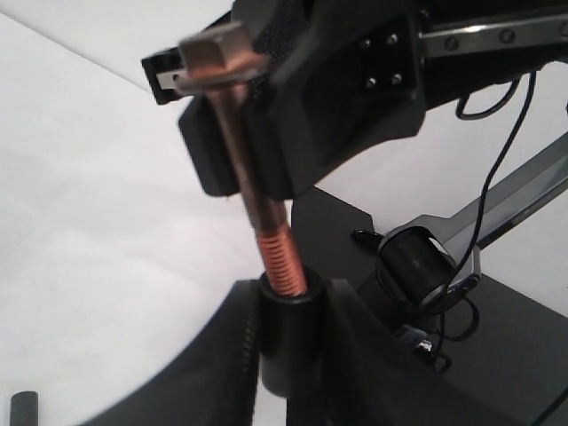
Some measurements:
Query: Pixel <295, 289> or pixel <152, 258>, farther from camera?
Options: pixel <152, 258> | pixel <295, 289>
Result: pixel <152, 258>
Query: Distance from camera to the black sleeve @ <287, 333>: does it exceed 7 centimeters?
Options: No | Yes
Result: Yes
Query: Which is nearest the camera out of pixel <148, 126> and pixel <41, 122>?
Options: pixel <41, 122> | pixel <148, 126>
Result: pixel <41, 122>
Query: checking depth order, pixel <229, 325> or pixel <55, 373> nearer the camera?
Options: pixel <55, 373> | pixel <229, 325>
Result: pixel <229, 325>
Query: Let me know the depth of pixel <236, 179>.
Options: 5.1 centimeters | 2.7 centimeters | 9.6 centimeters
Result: 9.6 centimeters
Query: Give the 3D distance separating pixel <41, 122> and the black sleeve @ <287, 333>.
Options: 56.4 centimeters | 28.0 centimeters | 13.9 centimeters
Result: 56.4 centimeters
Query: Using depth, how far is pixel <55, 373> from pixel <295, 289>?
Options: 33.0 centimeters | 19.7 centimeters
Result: 33.0 centimeters
